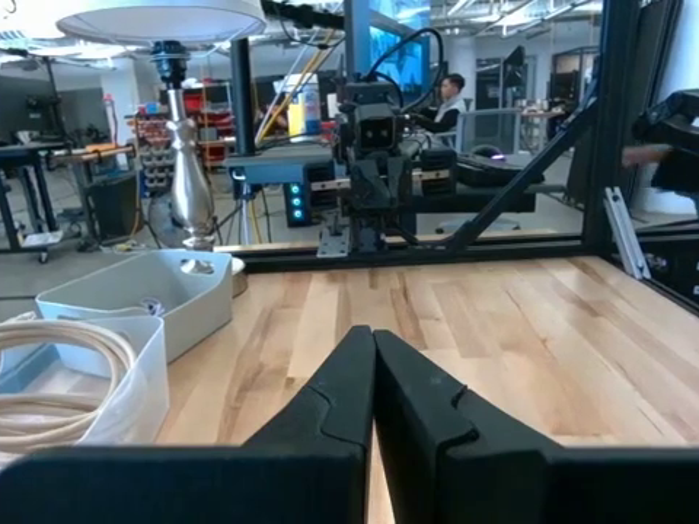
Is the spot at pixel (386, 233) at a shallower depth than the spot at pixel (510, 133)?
yes

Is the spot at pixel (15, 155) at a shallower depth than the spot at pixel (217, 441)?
no

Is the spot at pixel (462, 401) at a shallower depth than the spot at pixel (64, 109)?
yes

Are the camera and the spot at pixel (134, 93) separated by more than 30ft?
no

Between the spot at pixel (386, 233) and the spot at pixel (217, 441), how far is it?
1.8ft

